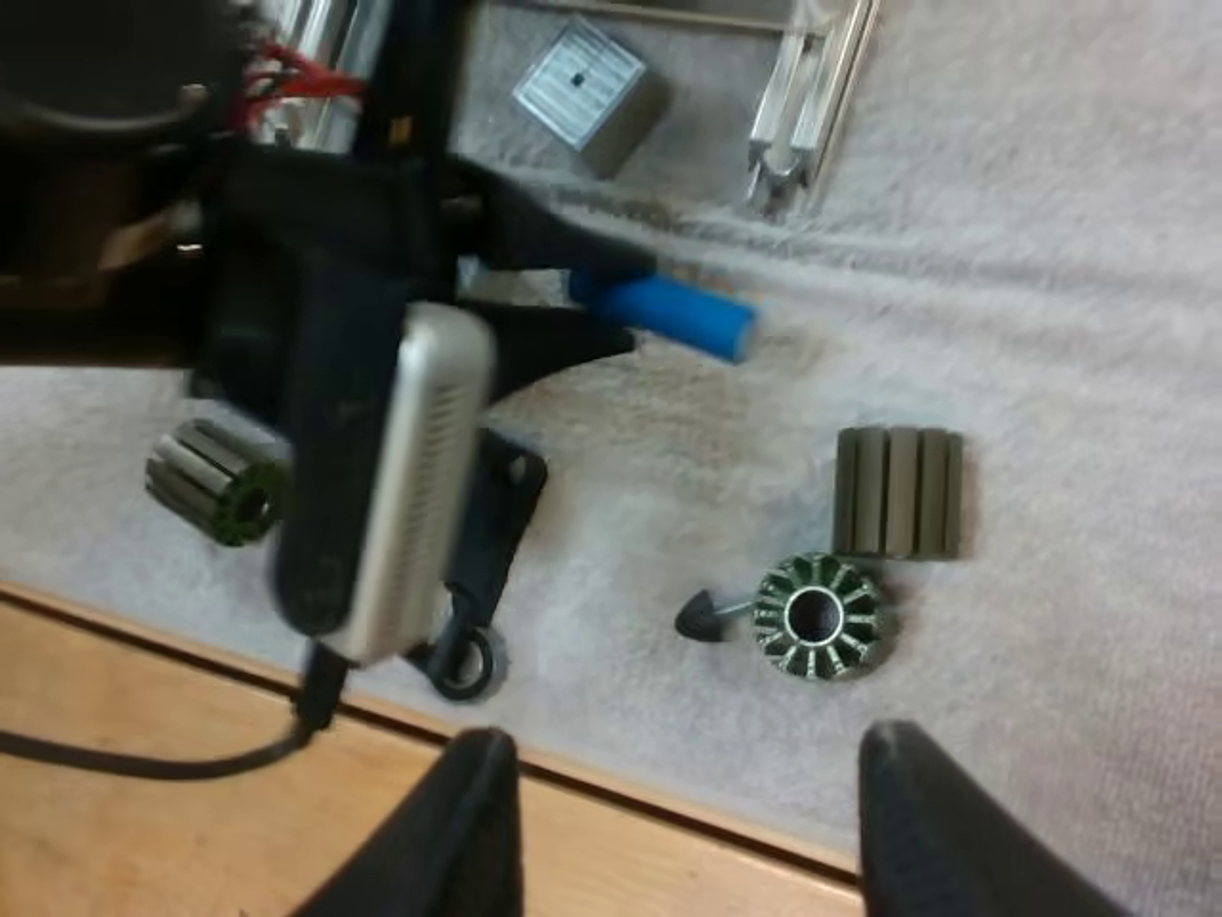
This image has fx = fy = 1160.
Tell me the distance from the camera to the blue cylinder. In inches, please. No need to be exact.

14 inches

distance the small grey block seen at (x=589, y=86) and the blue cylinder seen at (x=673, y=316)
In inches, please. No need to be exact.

5 inches

